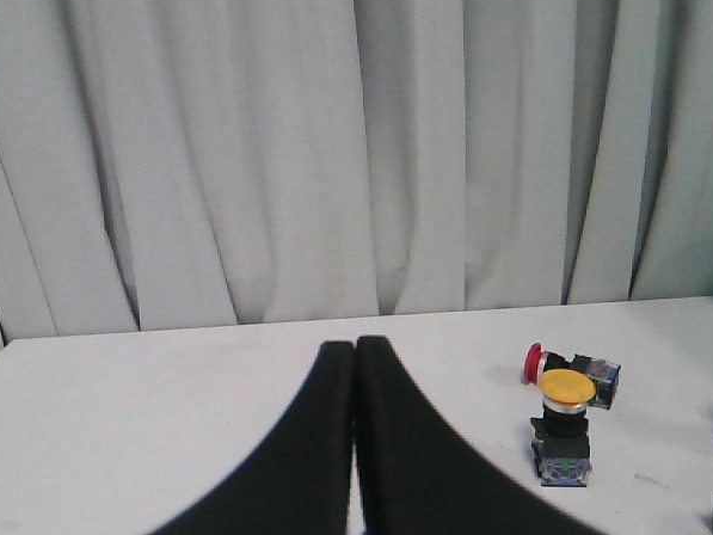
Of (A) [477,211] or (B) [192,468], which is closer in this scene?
(B) [192,468]

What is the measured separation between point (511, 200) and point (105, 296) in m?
0.461

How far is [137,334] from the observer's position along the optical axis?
68.1 cm

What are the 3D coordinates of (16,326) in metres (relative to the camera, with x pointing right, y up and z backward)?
(-0.380, -0.065, -0.671)

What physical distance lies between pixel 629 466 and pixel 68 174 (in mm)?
570

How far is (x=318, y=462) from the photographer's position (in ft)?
0.249

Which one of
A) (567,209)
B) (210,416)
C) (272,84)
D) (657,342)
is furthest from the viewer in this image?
(567,209)

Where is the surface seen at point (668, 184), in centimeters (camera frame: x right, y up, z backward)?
(34.2, 9.1, -63.8)

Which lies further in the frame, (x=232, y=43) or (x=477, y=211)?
(x=477, y=211)

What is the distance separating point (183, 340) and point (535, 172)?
0.428 m

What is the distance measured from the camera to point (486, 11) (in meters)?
0.569

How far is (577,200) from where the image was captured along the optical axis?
25.82 inches

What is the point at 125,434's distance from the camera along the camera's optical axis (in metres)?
0.505

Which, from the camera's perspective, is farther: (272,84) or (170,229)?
(170,229)

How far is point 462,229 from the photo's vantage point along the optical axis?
65.3 cm

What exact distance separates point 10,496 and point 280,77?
0.415m

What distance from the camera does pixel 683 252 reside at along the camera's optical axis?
0.673 metres

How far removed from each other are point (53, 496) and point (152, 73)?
1.212 feet

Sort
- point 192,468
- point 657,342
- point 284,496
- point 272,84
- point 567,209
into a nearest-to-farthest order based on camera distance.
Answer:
1. point 284,496
2. point 192,468
3. point 272,84
4. point 657,342
5. point 567,209

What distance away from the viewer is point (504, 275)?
2.230ft

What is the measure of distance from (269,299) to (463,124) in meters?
0.291

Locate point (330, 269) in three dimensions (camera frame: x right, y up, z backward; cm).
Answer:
(-3.0, -0.2, -66.1)

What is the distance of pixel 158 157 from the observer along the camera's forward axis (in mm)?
589
